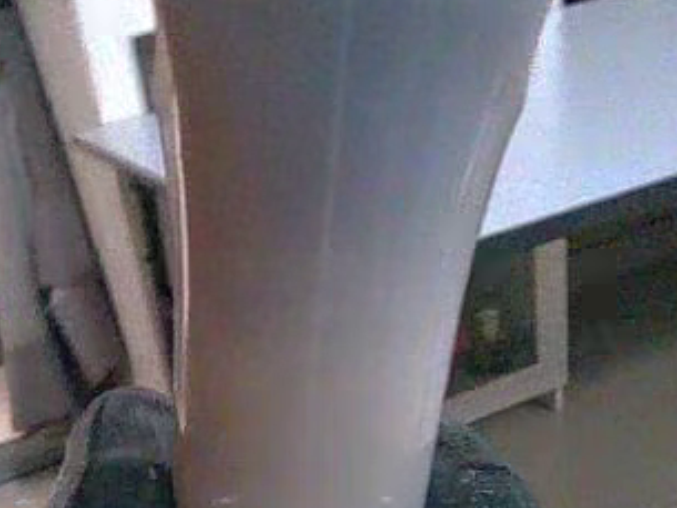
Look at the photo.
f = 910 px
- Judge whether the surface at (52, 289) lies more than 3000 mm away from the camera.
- no
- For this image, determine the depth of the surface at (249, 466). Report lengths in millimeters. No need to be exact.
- roughly 63 mm
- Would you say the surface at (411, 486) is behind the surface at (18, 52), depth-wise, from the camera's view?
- no
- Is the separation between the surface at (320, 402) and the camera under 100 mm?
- yes
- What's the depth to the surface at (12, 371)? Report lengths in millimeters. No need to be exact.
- roughly 1176 mm
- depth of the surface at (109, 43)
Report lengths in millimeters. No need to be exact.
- roughly 952 mm
